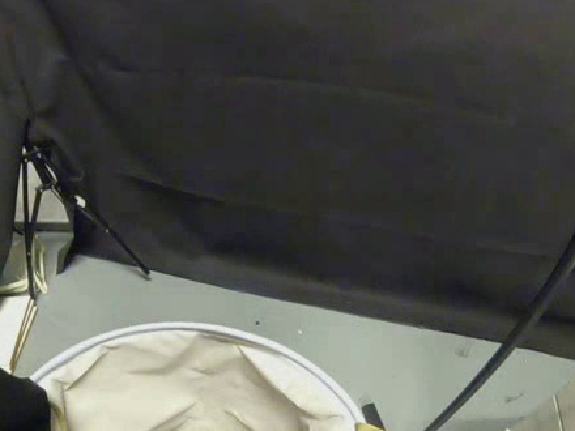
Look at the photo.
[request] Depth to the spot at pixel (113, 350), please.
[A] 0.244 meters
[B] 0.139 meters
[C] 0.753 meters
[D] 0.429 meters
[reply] [D]
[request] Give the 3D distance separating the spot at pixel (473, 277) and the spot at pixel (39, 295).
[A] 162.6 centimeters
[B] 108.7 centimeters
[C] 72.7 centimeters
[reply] [B]
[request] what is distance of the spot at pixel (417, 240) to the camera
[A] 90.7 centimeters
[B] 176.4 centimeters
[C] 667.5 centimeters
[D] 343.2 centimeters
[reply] [A]
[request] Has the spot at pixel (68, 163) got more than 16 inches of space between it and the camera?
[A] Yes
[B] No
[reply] [A]
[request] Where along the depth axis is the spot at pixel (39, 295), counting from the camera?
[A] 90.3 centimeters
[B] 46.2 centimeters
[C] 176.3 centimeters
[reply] [A]
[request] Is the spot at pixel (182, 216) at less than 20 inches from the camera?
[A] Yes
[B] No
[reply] [B]
